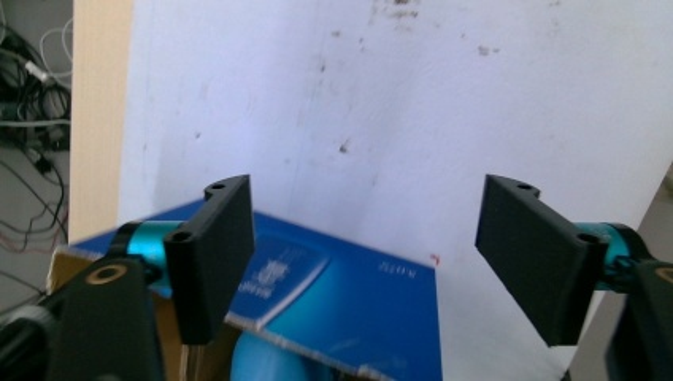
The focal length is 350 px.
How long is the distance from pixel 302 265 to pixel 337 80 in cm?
16.8

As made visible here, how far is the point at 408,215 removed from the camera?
325mm

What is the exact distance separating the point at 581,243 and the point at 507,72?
0.26 meters

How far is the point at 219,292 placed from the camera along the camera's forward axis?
8.1 cm

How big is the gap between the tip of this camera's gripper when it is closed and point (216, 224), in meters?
0.05

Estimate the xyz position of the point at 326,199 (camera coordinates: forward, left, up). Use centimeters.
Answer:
(34.0, 1.0, -0.8)

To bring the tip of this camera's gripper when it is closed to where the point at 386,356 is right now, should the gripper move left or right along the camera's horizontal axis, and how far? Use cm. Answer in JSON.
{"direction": "right", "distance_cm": 1.9}

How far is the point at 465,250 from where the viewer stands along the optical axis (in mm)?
320

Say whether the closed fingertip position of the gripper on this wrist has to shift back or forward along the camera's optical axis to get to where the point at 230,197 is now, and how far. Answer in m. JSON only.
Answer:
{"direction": "back", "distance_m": 0.025}

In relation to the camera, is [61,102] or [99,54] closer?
[99,54]

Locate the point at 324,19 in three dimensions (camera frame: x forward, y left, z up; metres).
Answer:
(0.305, 0.011, 0.152)

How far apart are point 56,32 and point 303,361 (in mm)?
1535

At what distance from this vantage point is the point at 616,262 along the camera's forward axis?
73 mm

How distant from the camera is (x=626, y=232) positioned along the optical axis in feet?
0.26

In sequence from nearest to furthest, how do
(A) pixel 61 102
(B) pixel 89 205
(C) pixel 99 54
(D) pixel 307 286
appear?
1. (D) pixel 307 286
2. (C) pixel 99 54
3. (B) pixel 89 205
4. (A) pixel 61 102

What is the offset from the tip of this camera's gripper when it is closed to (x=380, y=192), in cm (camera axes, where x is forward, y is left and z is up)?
(21.3, -3.1, 0.5)

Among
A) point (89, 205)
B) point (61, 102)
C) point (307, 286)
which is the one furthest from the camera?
point (61, 102)

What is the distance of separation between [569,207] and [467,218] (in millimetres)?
83

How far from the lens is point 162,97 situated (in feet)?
1.18

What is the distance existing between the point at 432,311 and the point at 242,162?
22.8 cm

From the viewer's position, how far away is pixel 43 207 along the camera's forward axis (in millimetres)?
1383

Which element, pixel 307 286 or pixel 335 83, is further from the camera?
pixel 335 83

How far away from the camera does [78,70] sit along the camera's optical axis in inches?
15.69

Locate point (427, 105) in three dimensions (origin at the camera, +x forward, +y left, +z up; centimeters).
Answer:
(30.1, -8.0, 7.4)

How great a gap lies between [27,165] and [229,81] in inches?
59.40

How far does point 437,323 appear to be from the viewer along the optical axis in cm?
24.4

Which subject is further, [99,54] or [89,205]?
[89,205]
